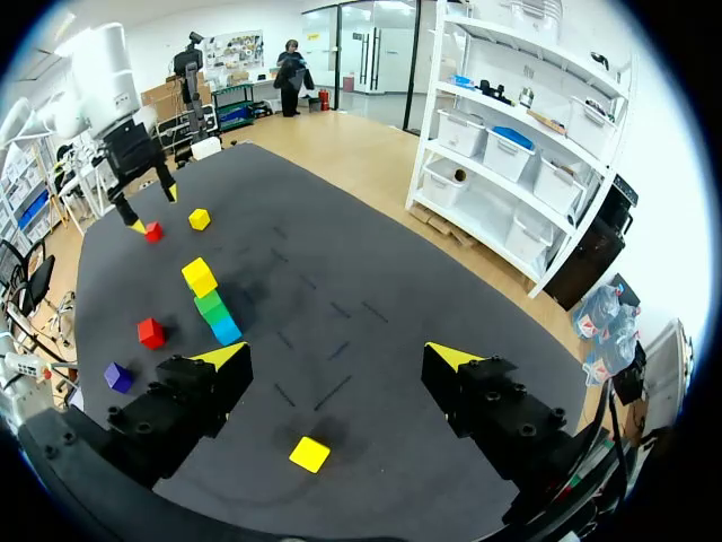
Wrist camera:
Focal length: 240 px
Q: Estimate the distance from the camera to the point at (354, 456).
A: 194 millimetres
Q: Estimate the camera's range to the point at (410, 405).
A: 235 millimetres
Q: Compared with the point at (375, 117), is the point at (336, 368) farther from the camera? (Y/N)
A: N
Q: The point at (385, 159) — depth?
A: 2261 millimetres
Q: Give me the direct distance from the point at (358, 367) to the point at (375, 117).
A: 3887 millimetres
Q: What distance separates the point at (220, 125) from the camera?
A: 2745 millimetres
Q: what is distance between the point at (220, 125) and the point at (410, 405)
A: 3855 millimetres
